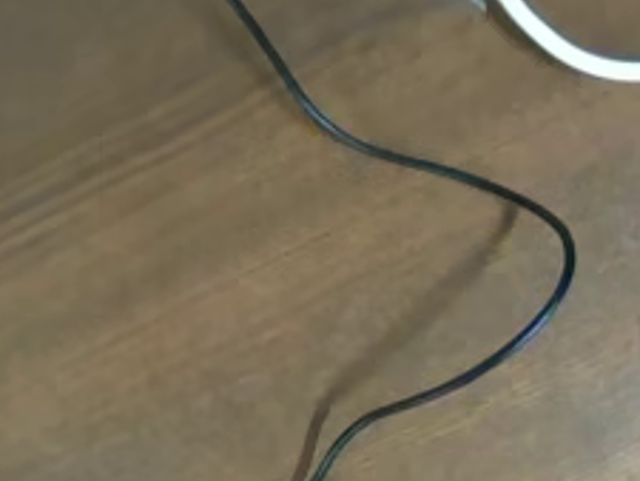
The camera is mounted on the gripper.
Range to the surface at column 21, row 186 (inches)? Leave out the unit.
19.0
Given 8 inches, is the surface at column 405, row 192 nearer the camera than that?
nope
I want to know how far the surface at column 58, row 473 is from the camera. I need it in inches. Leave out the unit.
18.2
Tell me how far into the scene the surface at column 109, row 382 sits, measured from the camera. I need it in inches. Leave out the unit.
18.2
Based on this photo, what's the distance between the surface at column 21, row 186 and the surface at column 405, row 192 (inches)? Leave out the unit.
8.0
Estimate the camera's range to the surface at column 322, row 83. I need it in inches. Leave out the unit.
18.2
